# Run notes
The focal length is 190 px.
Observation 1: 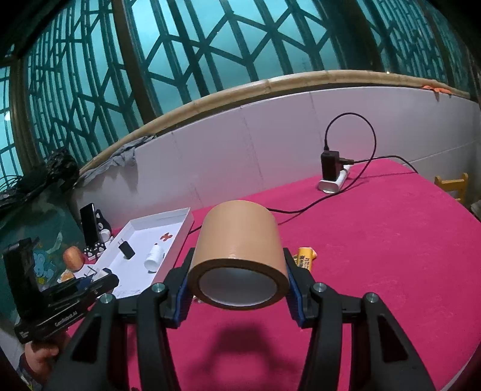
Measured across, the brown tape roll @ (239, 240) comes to 2 in.
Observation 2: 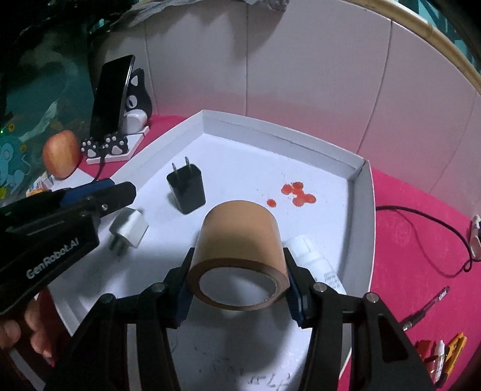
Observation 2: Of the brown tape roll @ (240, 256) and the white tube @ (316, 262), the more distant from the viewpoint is the white tube.
